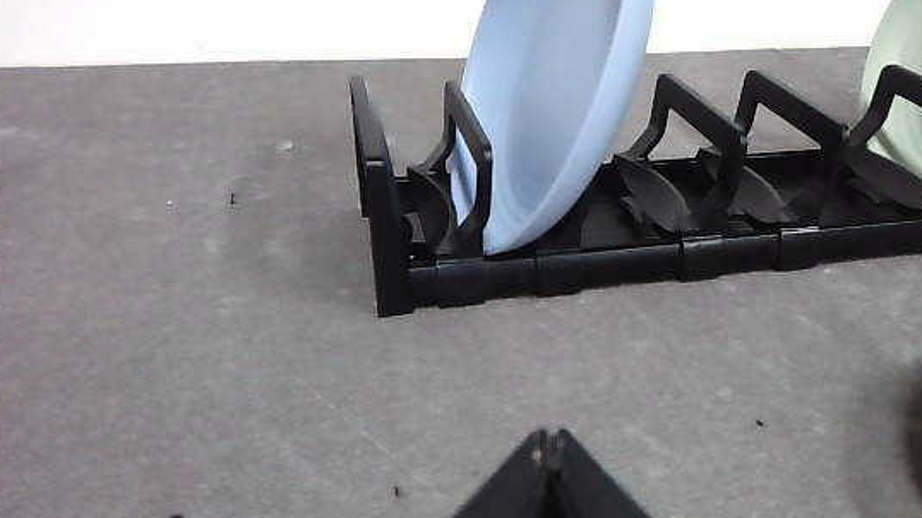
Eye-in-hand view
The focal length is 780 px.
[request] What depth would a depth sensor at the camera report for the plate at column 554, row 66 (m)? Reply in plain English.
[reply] 0.41 meters from the camera.
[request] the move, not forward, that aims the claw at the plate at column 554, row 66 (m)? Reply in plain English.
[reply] 0.00 meters to the right and 0.04 meters up should do it.
